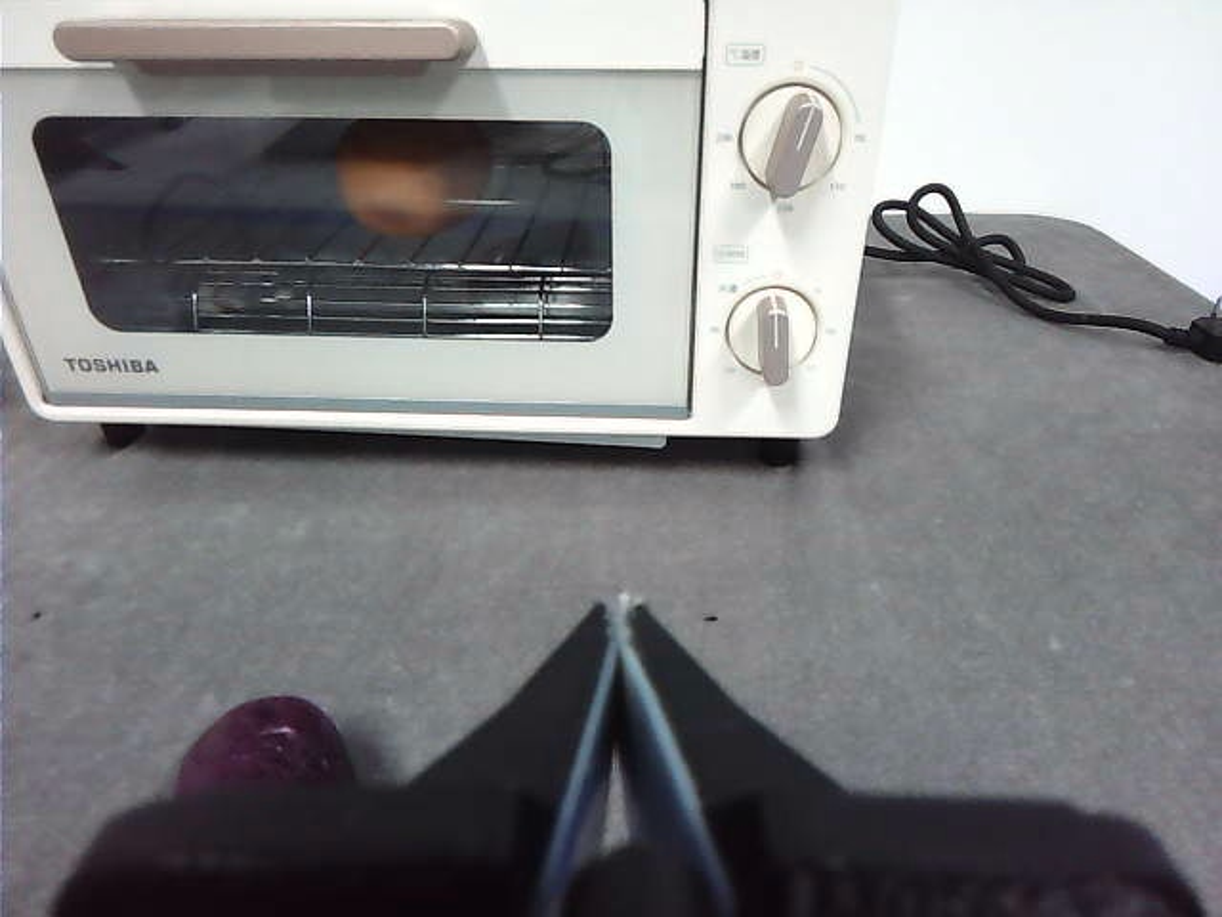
Does the orange-brown potato fit in 4 in of space side to side? Return a boolean. -> true
From where this photo was taken, how far away is the cream Toshiba oven? Tell me briefly. -> I'd say 13.2 in.
